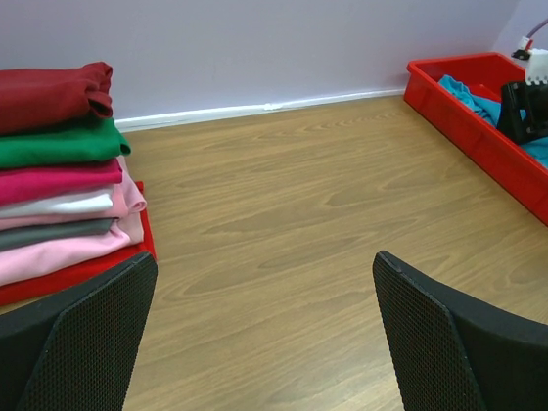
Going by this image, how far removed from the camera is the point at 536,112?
2.057ft

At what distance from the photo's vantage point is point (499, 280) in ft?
1.702

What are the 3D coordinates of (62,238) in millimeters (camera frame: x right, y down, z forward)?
(-217, 34, 392)

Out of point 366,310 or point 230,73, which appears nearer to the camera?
point 366,310

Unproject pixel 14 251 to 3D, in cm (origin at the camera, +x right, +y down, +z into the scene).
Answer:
(-25.4, 4.5, 37.3)

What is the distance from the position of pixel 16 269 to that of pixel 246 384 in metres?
0.252

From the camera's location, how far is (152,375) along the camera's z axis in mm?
372

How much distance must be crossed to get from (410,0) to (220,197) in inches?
20.12

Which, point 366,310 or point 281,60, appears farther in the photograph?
point 281,60

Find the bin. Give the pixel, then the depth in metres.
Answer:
(492, 139), 0.643 metres

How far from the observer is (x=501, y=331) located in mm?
72

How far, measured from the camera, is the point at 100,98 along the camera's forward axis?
35.4 centimetres

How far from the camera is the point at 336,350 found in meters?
0.416

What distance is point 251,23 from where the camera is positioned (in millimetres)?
609

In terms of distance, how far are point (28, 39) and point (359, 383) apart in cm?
58.6

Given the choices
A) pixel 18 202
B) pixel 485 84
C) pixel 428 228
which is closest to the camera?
pixel 18 202

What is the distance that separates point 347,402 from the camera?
381 mm

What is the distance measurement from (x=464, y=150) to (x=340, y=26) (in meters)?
0.322
